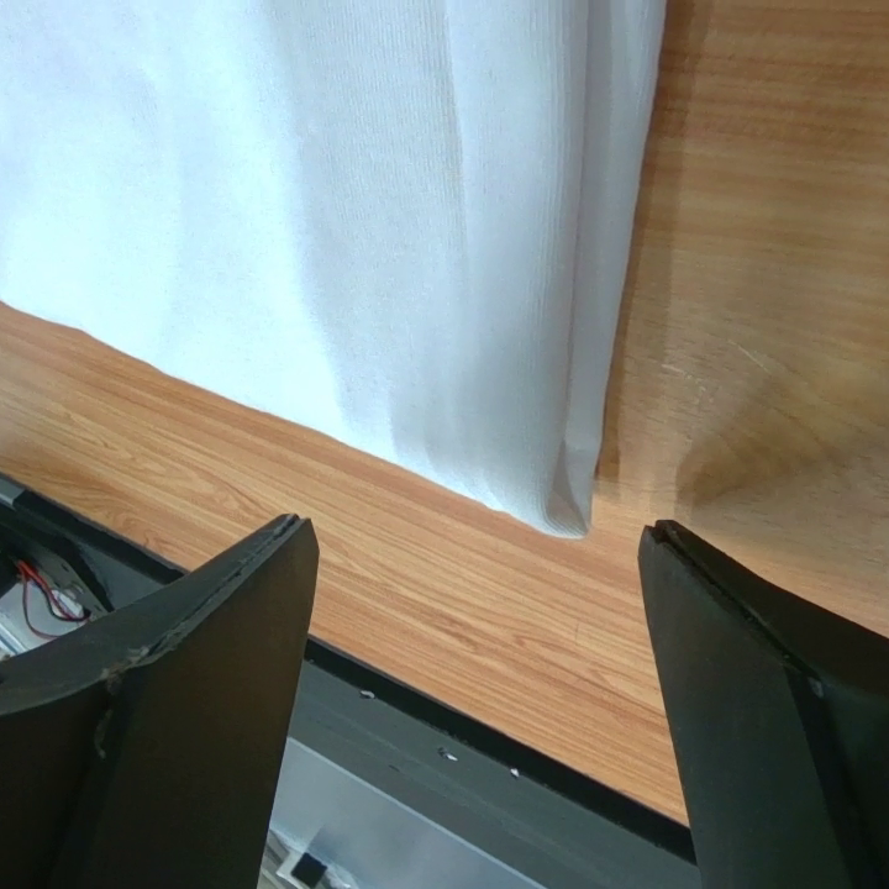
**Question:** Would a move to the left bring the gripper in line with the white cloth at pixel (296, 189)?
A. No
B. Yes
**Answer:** B

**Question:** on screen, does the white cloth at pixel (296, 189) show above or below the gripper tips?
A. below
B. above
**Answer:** B

